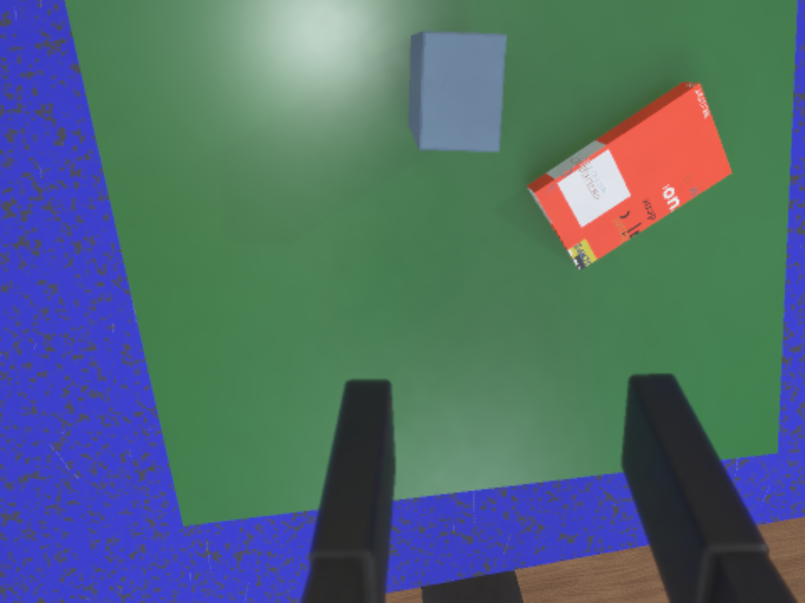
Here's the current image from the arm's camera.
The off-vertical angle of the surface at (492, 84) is 89 deg.
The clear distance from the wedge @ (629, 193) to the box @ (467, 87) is 41mm.
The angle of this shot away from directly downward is 18 deg.
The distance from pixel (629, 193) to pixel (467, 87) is 137mm.
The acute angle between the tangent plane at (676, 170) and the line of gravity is 69 deg.
